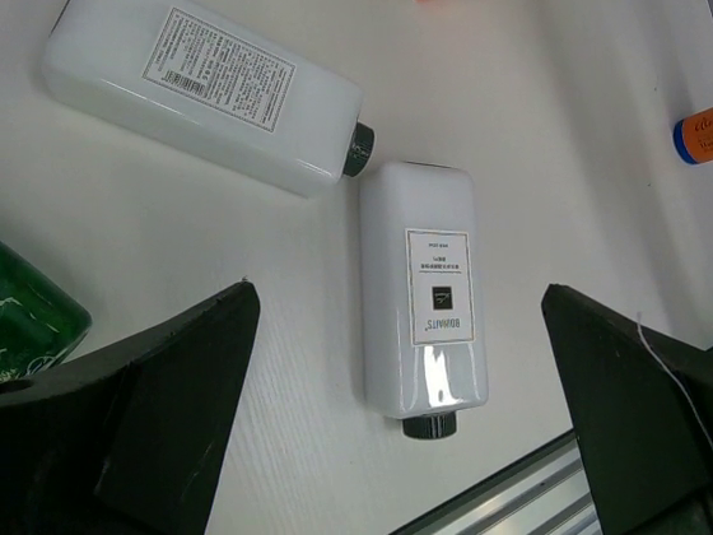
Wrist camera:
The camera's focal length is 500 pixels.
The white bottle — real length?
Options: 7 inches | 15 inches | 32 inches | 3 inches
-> 7 inches
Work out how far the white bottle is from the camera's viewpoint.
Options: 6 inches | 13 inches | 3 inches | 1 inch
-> 13 inches
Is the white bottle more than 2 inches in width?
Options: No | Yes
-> Yes
